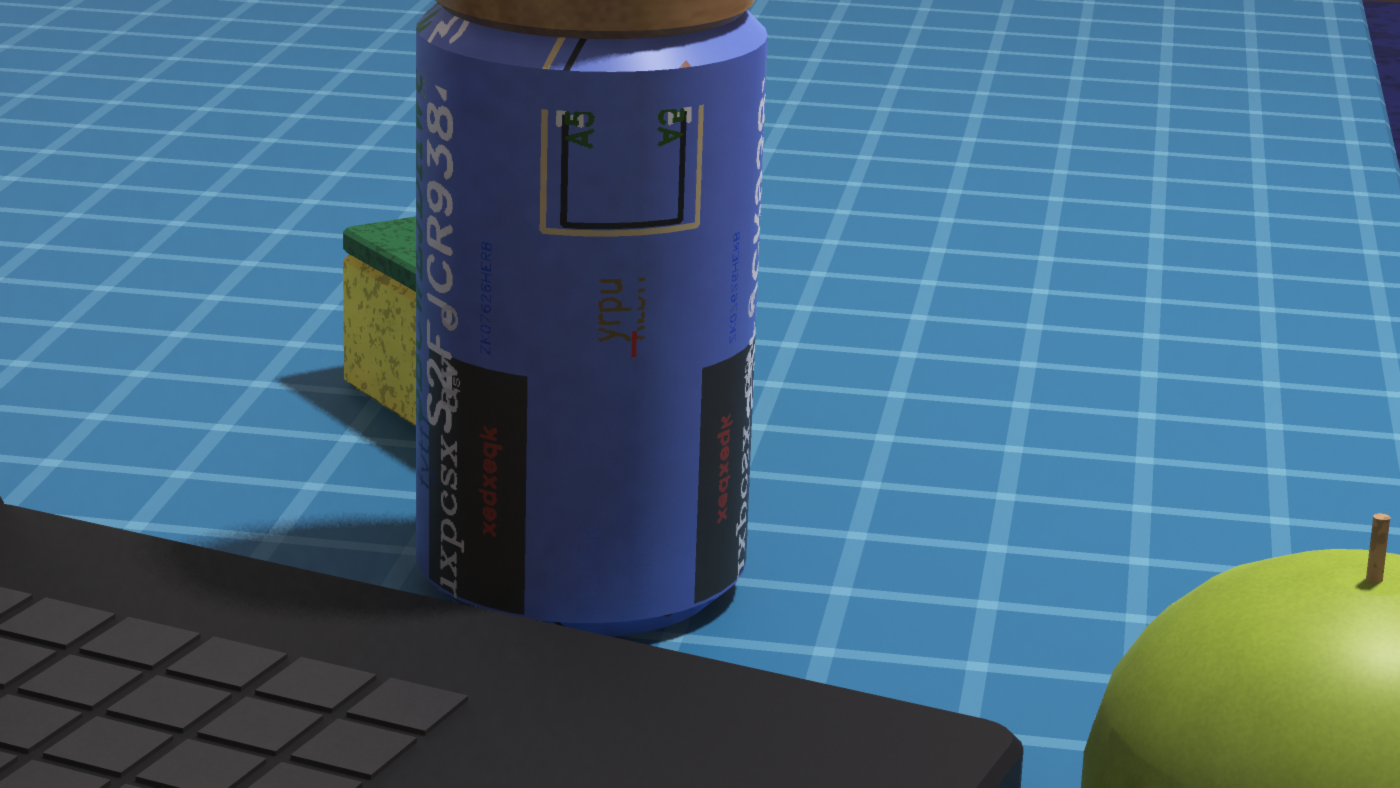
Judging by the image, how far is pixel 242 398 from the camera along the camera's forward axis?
0.73 metres

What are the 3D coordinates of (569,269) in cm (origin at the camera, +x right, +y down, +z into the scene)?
(-2.5, -2.3, 57.1)

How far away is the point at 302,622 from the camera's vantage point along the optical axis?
578 millimetres

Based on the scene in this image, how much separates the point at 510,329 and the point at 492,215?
22 mm

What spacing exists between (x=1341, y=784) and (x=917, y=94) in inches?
24.19

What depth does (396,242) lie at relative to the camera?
2.341 feet

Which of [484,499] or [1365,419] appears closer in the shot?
[484,499]

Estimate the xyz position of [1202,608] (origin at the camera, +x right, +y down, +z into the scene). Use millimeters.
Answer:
(76, 32, 458)

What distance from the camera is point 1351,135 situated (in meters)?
0.99

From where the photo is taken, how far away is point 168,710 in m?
0.54

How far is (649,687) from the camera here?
55.6cm

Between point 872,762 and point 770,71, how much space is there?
1.784 ft

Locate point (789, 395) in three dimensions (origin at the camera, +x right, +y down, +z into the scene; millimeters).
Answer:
(22, 0, 740)

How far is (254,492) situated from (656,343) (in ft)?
0.43

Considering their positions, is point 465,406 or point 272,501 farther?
point 272,501

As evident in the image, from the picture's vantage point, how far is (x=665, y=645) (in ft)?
1.98

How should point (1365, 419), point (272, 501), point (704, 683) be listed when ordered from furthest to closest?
point (1365, 419) → point (272, 501) → point (704, 683)

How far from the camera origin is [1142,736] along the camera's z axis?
448 millimetres

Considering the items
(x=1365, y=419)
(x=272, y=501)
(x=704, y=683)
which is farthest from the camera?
(x=1365, y=419)

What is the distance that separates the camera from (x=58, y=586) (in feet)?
1.94

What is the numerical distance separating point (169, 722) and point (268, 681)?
23 mm

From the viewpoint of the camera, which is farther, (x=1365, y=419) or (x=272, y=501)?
(x=1365, y=419)

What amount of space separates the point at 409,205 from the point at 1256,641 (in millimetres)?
476
